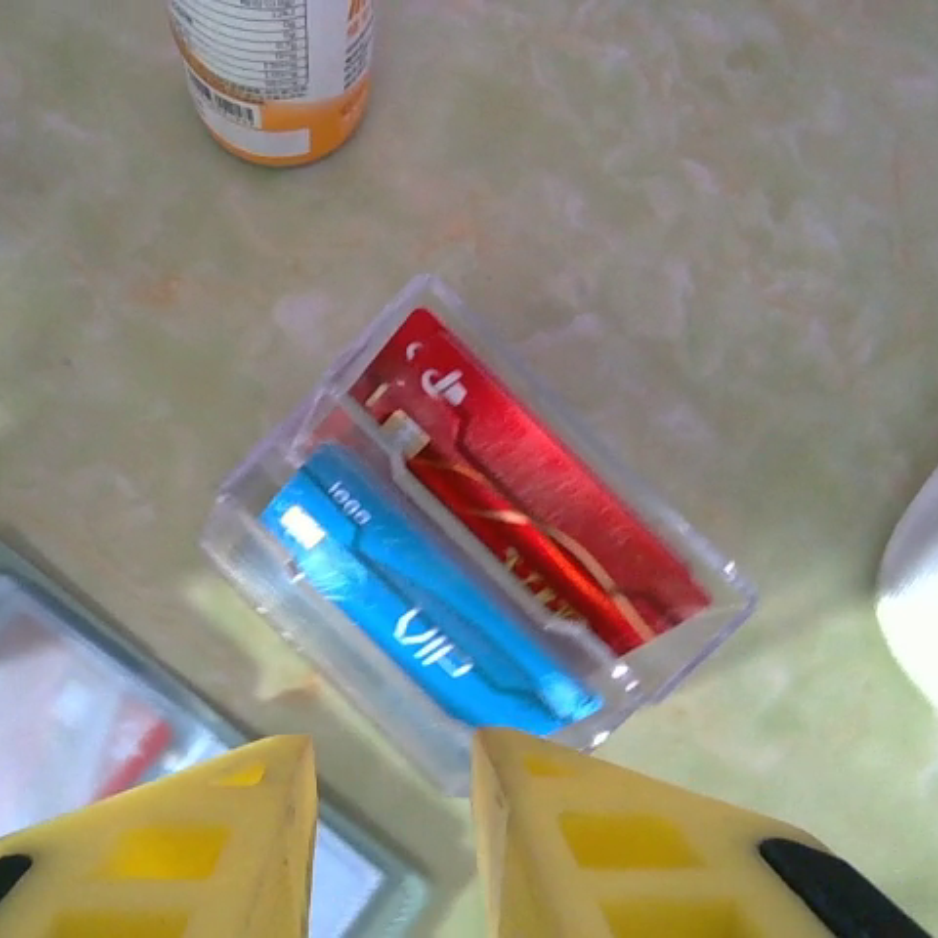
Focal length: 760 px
1. Given the gripper's current pointing direction, how far ahead of the fingertips is the blue credit card at column 360, row 542, in centimeters?
9.0
2. How much do the fingers need to go left or right to get in line with the blue credit card at column 360, row 542, in centimeters? Use signs: + is right.
-0.7
